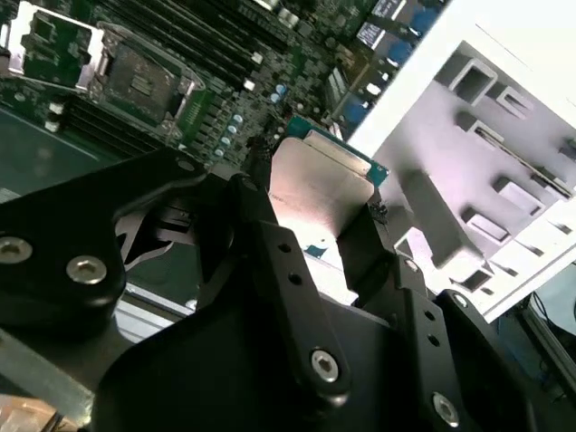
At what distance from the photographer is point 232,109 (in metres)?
0.342

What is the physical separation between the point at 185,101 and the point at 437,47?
0.236 m

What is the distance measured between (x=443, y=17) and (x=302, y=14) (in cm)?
16.2

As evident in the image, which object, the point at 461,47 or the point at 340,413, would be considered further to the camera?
the point at 461,47

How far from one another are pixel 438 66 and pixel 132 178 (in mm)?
158

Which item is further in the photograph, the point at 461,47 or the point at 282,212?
the point at 461,47

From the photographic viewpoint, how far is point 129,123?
35.1 centimetres

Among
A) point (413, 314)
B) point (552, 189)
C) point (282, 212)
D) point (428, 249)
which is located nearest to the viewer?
point (413, 314)

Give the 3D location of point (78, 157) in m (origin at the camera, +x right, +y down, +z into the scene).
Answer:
(-0.208, -0.058, 0.352)

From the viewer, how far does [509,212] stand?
40.8 centimetres

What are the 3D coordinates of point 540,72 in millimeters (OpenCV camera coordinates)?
(237, -135, 335)

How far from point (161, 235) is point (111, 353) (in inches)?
1.81

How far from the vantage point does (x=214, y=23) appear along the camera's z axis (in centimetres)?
30.3

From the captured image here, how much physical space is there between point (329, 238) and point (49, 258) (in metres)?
0.110

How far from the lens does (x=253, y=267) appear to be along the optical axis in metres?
0.083

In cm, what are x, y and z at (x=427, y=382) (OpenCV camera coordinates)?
(2.7, 3.3, 7.0)

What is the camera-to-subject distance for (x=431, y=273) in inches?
18.21

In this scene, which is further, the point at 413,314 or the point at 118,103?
the point at 118,103

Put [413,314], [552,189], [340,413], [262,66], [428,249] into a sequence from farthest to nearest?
1. [428,249]
2. [552,189]
3. [262,66]
4. [413,314]
5. [340,413]

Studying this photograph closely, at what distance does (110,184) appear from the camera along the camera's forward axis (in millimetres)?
85

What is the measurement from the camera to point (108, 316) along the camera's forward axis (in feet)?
0.207

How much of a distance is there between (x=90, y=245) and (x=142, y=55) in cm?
30.5

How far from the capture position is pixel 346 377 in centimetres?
6.2
